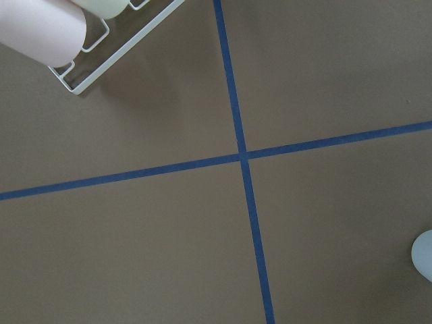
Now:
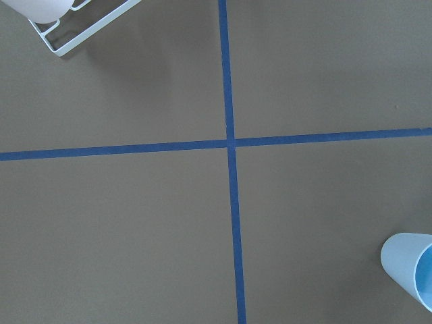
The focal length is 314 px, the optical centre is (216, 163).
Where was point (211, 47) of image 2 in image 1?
[215, 68]
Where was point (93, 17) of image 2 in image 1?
[104, 55]
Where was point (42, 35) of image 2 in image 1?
[60, 77]
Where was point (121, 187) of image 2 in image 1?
[143, 210]
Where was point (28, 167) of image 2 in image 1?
[56, 200]
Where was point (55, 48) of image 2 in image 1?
[72, 88]
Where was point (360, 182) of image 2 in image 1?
[380, 182]
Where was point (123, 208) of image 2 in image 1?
[146, 230]
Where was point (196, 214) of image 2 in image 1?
[217, 229]
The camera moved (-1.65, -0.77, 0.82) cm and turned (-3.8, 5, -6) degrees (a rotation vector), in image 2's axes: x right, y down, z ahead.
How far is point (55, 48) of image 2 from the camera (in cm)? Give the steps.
Match in image 1: (72, 88)
Lens distortion: small
Corrected for the turn = (72, 88) rotated by (3.8, -5, 6) degrees = (45, 44)
Parallax in x = 45 - 55 = -10 px
Pixels from centre = 45 - 216 = -171 px
Depth = (focal length * move right - pixels from centre * move ahead) / parallax = (314 * (-1.65) - (-171) * 0.82) / (-10) = (-518.1 - (-140.22)) / (-10) = -377.88 / (-10) = 37.8 cm
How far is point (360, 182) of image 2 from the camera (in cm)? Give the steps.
Match in image 1: (380, 182)
Lens distortion: small
Corrected for the turn = (380, 182) rotated by (3.8, -5, 6) degrees = (344, 176)
Parallax in x = 344 - 360 = -16 px
Pixels from centre = 344 - 216 = 128 px
Depth = (focal length * move right - pixels from centre * move ahead) / parallax = (314 * (-1.65) - 128 * 0.82) / (-16) = (-518.1 - 104.96) / (-16) = -623.06 / (-16) = 38.9 cm
